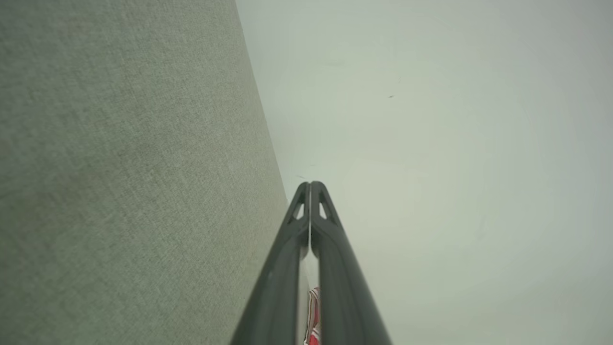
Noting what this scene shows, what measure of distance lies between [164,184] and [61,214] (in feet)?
0.206

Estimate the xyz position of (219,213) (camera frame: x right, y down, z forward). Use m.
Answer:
(-0.088, 0.031, 0.228)

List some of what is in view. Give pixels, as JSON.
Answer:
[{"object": "garment", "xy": [313, 316]}]

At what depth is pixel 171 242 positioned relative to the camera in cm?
16.5

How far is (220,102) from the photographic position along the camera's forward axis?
0.255m

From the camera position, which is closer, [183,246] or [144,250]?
[144,250]

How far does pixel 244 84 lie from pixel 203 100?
0.139 m

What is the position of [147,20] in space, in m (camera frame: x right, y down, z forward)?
(-0.115, -0.116, 0.158)

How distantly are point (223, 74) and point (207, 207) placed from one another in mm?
163

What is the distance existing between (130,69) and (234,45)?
213mm

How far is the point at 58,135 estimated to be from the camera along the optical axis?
0.340 feet

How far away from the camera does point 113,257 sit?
0.125m

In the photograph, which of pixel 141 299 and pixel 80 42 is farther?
pixel 141 299

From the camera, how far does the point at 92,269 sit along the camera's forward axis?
0.376 feet

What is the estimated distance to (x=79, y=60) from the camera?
0.113 meters

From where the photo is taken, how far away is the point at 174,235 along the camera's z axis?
16.9 cm

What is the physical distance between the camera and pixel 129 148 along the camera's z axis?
13.9cm
